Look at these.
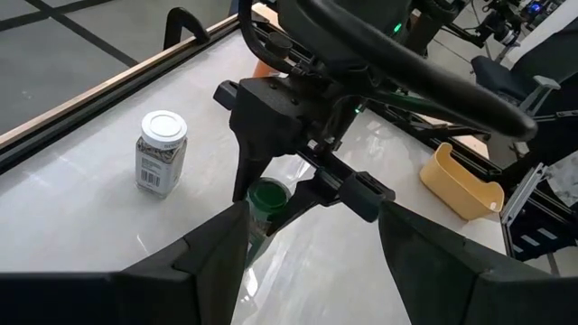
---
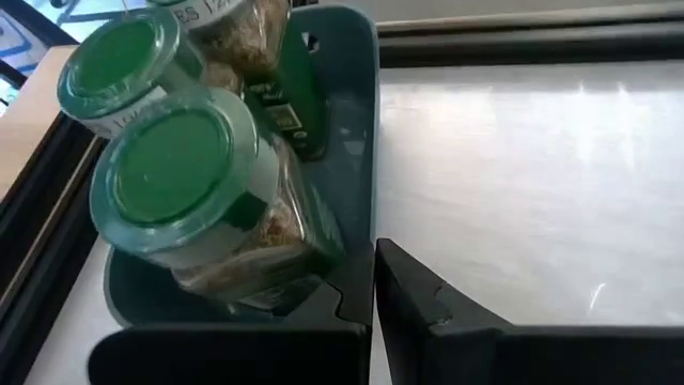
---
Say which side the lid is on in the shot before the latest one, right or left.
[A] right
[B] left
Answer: B
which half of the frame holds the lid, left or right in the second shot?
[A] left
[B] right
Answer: A
